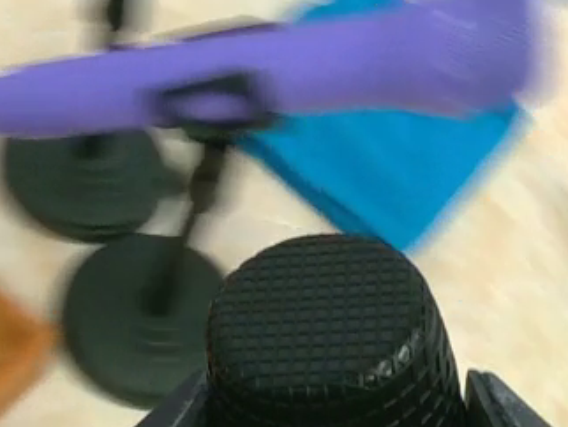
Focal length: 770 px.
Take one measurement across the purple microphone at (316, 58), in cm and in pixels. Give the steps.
Actual size ≈ 21.4 cm
Edge pixels: (1, 75), (535, 47)
Size in the image = √((535 − 1)² + (75 − 47)²) = 535 px
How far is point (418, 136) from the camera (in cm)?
61.5
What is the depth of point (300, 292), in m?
0.125
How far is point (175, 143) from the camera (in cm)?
52.9
